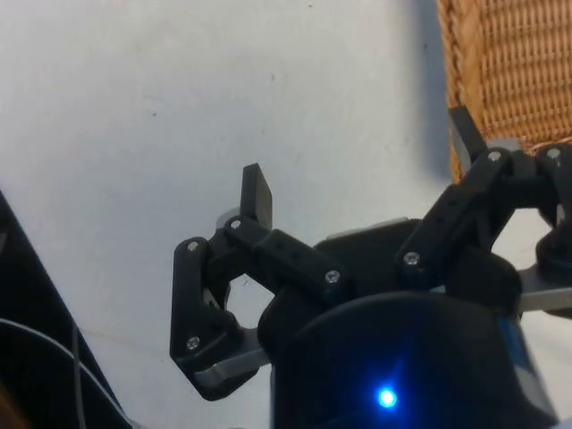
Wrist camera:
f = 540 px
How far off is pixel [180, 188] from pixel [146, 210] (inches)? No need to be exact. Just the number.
2
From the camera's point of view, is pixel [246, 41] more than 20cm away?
yes
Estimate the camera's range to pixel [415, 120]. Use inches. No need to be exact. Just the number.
19
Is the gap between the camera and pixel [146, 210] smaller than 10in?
no
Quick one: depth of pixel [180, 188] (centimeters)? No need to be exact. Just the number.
54
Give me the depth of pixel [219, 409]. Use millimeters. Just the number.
781
